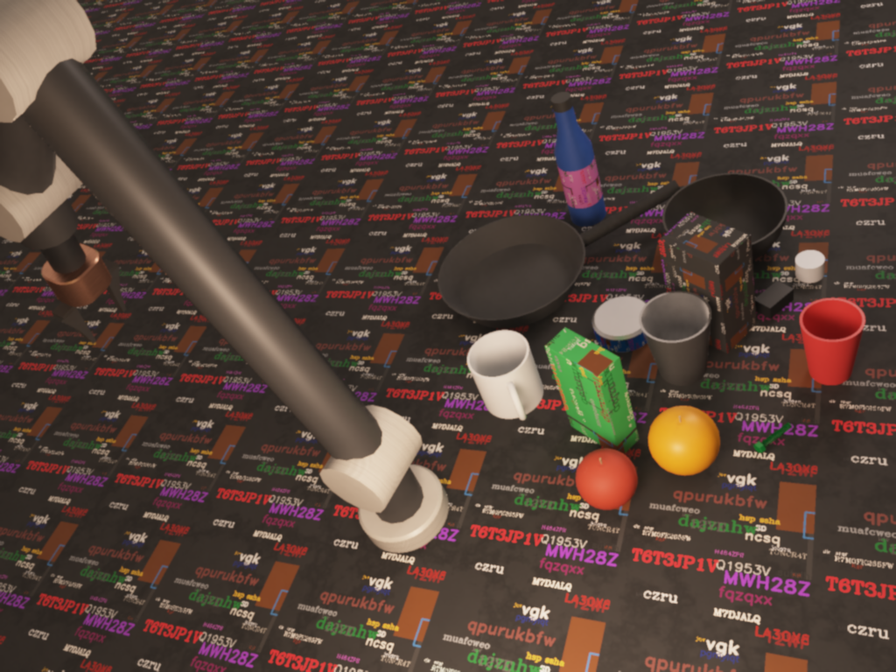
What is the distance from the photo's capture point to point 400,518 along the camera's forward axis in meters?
1.04

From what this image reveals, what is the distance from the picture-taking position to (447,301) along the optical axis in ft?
4.23

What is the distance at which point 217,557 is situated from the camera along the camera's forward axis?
1141 millimetres

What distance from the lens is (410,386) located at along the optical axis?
1250 mm

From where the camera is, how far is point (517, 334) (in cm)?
113.0

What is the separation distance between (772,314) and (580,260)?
29.5 cm

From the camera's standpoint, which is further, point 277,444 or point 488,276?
point 488,276

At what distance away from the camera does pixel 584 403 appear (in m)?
1.02

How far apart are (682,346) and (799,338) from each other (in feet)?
0.62

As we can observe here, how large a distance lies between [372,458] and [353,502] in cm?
8.4

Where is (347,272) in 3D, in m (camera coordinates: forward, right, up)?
(1.490, -0.182, 0.115)

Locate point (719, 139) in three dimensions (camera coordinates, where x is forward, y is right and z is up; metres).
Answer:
(1.424, 0.471, 0.340)

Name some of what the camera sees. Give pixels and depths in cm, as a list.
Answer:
- mug [511,386]: 108.5 cm
- cup [831,325]: 102.5 cm

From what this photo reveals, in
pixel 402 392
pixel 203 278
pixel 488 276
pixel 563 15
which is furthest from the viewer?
pixel 563 15

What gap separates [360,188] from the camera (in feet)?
5.46

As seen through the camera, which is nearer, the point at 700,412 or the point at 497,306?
the point at 700,412

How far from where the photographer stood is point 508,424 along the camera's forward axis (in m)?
1.14

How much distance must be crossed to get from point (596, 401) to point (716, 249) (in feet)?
0.80
